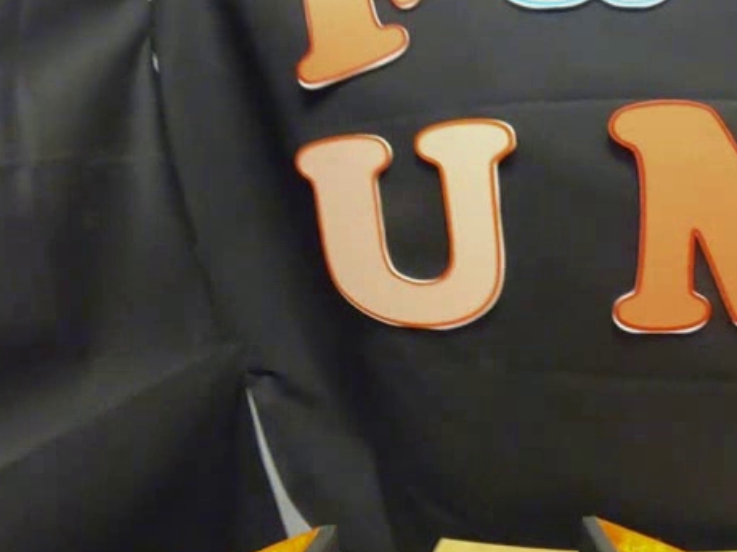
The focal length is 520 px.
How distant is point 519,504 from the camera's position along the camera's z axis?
680 mm

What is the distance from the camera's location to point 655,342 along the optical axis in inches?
21.19

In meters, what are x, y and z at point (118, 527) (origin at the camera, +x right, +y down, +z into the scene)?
(-0.378, 0.392, 0.597)

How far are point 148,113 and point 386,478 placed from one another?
87.1 cm

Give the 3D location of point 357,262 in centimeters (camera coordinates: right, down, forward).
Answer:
(-1.7, -2.3, 76.1)

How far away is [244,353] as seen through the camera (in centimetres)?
94.1

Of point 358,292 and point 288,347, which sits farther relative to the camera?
point 288,347

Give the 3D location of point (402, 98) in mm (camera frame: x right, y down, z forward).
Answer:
(39, -275, 664)

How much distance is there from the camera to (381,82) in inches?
26.65

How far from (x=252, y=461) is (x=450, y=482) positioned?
16.45 inches

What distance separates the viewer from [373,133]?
0.699 m

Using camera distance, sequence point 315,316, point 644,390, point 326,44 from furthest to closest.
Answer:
point 315,316
point 326,44
point 644,390

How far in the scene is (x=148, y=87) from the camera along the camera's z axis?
825 mm

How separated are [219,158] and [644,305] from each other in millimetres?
716

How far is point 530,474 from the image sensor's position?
65.9 centimetres

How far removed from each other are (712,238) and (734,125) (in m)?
0.152

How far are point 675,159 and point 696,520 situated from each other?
571mm

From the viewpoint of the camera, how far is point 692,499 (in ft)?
1.785

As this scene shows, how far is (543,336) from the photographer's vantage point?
61.5cm

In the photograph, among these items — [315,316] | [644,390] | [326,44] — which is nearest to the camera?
[644,390]

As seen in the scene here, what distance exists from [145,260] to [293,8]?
1.678ft

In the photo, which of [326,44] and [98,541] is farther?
[326,44]

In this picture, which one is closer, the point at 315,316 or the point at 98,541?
the point at 98,541
